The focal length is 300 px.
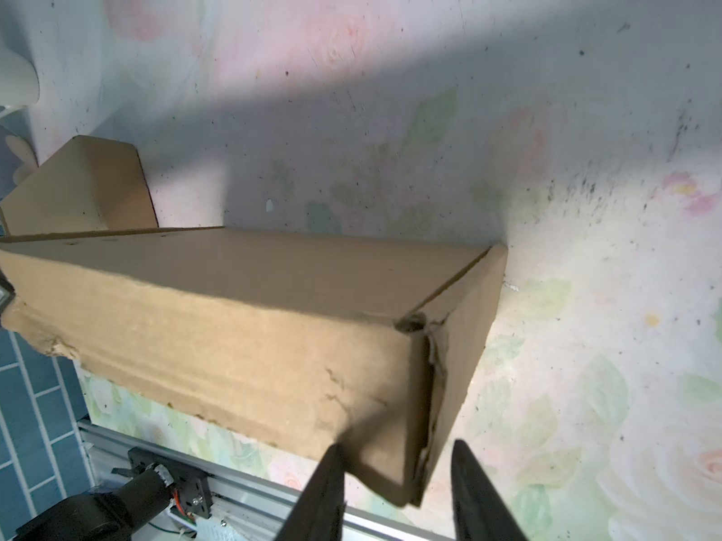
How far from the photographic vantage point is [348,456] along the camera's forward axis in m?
0.087

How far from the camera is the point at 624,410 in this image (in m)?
0.179

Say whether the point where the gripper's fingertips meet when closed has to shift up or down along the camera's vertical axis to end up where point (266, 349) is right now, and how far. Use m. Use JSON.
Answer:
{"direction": "up", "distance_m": 0.031}

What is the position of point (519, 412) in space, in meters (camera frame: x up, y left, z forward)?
(-0.101, -0.120, 0.215)

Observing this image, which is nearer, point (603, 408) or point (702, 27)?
point (702, 27)

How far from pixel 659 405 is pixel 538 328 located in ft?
0.268

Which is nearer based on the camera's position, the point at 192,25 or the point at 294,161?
the point at 294,161

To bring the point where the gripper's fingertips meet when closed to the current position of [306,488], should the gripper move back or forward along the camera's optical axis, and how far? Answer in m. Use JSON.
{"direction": "back", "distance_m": 0.018}

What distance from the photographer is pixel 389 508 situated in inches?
11.63

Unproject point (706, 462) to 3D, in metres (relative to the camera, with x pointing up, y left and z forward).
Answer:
(-0.111, -0.214, 0.160)

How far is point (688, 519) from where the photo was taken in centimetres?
16.8

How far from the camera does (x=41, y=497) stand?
2.065 ft

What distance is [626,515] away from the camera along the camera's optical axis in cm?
18.7

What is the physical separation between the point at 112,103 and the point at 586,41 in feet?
1.624

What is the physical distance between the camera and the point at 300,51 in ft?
0.866

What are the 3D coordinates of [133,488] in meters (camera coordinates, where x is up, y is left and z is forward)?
(-0.294, 0.324, 0.467)

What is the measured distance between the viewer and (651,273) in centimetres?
16.3

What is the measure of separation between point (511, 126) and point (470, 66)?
0.047 m

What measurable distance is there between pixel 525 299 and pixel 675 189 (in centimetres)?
9.9

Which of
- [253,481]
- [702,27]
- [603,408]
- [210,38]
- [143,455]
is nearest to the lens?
[702,27]

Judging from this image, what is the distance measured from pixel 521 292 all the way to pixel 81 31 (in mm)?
564

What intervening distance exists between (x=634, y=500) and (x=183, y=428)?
20.94 inches

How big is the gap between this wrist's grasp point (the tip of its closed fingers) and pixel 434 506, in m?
0.239

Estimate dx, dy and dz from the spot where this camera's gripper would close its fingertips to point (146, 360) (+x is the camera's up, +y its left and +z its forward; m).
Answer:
(0.019, 0.097, 0.043)

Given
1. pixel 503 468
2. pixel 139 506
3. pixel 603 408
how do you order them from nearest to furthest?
pixel 603 408 → pixel 503 468 → pixel 139 506

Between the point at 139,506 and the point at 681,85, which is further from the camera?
the point at 139,506

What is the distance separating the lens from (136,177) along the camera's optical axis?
39.6 cm
